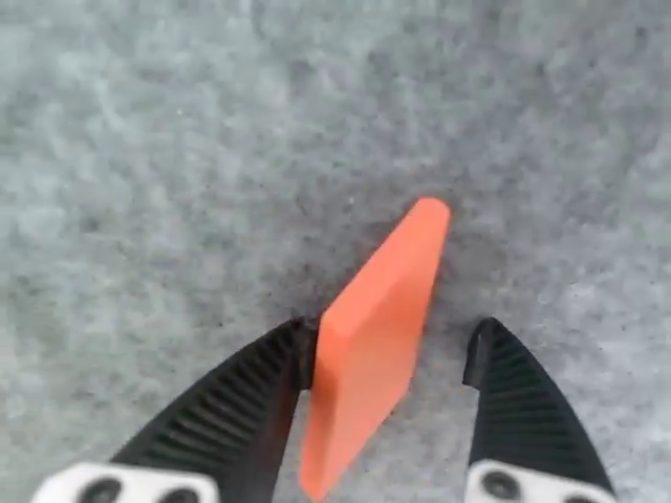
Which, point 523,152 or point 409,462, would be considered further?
point 409,462

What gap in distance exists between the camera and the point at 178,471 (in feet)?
0.250

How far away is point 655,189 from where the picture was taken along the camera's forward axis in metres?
0.108

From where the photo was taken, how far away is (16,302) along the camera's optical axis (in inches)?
4.37

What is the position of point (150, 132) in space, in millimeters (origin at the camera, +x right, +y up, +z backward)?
(-40, 25, -98)

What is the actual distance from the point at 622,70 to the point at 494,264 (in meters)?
0.048

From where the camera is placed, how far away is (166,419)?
8.5 centimetres

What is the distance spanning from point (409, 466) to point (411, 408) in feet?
0.066

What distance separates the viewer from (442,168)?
0.104 meters

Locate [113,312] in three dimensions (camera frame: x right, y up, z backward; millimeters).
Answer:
(-55, -14, -113)

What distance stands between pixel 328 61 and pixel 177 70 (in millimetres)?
30

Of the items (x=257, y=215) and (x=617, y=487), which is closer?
(x=257, y=215)

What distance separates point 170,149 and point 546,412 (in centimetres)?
9.2

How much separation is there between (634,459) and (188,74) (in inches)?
6.12

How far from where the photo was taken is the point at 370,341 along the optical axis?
0.321 ft

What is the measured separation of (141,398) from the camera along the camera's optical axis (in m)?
0.122

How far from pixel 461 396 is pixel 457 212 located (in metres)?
0.051

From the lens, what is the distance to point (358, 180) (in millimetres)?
104

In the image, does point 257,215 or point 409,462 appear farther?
point 409,462

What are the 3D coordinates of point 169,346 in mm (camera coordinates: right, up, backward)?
(-43, -23, -117)

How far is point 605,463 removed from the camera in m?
0.137
